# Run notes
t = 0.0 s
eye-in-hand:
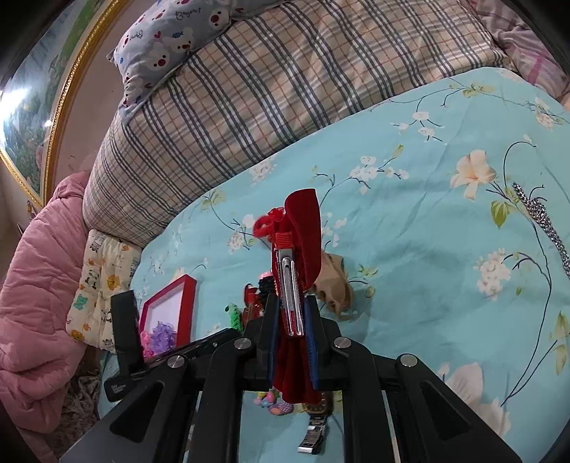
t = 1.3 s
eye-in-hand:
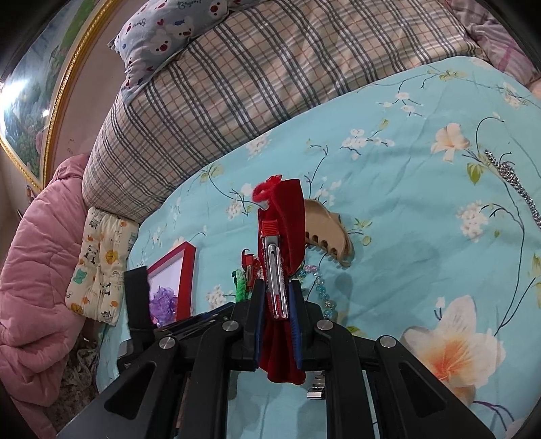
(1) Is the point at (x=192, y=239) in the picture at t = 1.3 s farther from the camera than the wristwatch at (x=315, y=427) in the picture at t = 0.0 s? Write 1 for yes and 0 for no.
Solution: 1
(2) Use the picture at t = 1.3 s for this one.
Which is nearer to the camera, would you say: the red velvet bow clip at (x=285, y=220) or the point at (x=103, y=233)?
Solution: The red velvet bow clip at (x=285, y=220).
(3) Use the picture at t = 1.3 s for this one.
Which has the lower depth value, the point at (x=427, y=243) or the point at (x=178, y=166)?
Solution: The point at (x=427, y=243).
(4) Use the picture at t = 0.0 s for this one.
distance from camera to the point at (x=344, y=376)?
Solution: Roughly 0.064 m.
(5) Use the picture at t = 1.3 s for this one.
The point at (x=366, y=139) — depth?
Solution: Roughly 0.255 m.
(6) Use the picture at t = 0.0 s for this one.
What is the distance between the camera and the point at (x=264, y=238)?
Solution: Roughly 0.361 m.
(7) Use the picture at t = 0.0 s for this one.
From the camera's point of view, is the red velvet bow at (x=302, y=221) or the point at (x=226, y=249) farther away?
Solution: The point at (x=226, y=249).
